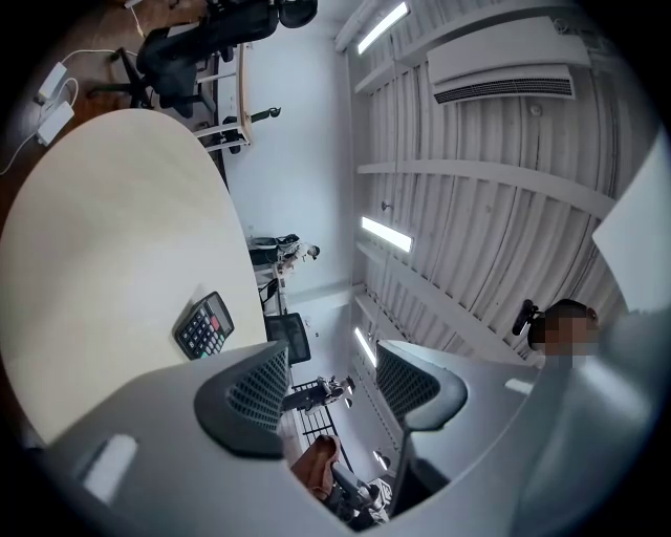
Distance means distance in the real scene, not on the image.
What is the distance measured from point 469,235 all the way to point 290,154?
3254 millimetres

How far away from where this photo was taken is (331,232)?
3.706 meters

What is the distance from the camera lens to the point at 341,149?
114.11 inches

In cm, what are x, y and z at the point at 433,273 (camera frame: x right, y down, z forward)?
(158.9, 12.1, 232.1)

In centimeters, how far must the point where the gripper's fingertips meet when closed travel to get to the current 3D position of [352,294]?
465.4

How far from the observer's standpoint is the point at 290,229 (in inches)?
131.22

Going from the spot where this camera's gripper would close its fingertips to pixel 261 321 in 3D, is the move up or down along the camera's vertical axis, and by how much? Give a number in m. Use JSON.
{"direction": "down", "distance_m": 0.272}

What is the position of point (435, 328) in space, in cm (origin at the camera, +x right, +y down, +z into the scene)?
(178.4, 112.4, 243.4)

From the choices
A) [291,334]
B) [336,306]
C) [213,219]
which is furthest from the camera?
[336,306]

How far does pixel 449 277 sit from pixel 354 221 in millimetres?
2449

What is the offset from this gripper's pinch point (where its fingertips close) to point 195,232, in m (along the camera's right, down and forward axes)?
(-0.391, -0.145, 0.237)

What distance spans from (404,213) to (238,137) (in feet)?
9.893

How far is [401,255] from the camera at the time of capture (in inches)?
117.75

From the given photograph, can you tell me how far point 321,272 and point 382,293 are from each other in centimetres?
166.6

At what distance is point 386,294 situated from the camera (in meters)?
3.713

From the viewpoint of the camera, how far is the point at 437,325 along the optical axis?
2391mm

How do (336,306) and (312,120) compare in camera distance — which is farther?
(336,306)

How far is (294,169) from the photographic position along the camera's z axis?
9.156 ft

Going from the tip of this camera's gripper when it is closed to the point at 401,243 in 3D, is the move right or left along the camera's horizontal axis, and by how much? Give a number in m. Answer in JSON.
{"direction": "right", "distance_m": 0.881}

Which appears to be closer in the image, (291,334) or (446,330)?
(291,334)

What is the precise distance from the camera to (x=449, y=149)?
1514mm

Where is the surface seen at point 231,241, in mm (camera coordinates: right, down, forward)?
(-457, -106, 620)

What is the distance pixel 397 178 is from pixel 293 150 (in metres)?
2.052

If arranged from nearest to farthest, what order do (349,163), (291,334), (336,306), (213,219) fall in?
(213,219) < (291,334) < (349,163) < (336,306)

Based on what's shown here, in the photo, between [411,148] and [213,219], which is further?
[411,148]

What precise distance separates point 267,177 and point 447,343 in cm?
443.2

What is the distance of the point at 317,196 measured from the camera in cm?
320.8
